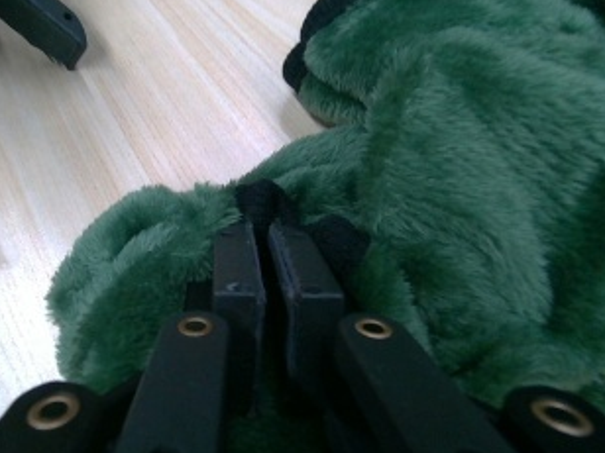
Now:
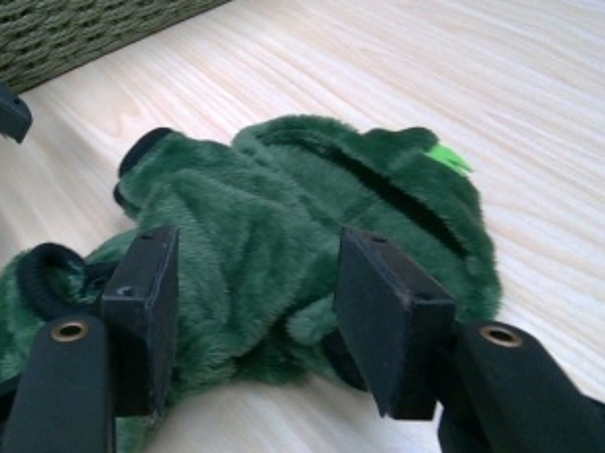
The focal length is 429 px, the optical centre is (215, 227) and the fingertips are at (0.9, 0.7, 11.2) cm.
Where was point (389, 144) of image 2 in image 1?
out of view
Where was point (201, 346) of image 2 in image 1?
[505, 364]
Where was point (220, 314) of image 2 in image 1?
[531, 307]
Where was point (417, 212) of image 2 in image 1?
out of view
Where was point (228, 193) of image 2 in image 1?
[560, 74]
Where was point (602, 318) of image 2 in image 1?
out of view
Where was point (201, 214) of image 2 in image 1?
[497, 113]
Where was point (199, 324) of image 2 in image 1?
[491, 323]
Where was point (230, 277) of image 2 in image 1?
[552, 236]
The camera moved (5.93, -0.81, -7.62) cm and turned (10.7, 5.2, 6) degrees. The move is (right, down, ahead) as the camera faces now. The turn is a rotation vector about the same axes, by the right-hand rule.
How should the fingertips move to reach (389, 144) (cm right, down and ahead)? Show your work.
Match in image 1: out of view, so can't triangulate
Depth ≈ 20.0 cm
Right of the camera = (x − centre x) × depth / focal length = (389 − 215) × 20.0 / 429 = 8.1 cm
Down from the camera = (y − centre y) × depth / focal length = (144 − 227) × 20.0 / 429 = -3.9 cm
From the fingertips = (right, down, depth) − fingertips = (8.1, -3.9, 20.0) − (0.9, 0.7, 11.2) = (7.2, -4.6, 8.8) cm
Between the fingers? no
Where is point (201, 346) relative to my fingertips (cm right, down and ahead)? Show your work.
Match in image 1: (505, 364)
Lens distortion: small
With the camera's turn undone = (505, 364) rotated by (-10.7, -5.2, -6) degrees = (486, 417)
Shift in x = 486 − 201 = 285 px
Pixels from centre = 486 − 215 = 271 px
Depth = (focal length × move right − pixels from centre × move ahead) / shift = (429 × 5.93 − 271 × (-7.62)) / 285 = (2543.97 − (-2065.02)) / 285 = 4608.99 / 285 = 16.2 cm
Right of the camera = (x − centre x) × depth / focal length = (201 − 215) × 16.2 / 429 = -0.5 cm
Down from the camera = (y − centre y) × depth / focal length = (346 − 227) × 16.2 / 429 = 4.5 cm
From the fingertips = (right, down, depth) − fingertips = (-0.5, 4.5, 16.2) − (0.9, 0.7, 11.2) = (-1.4, 3.8, 5.0) cm
Between the fingers? no
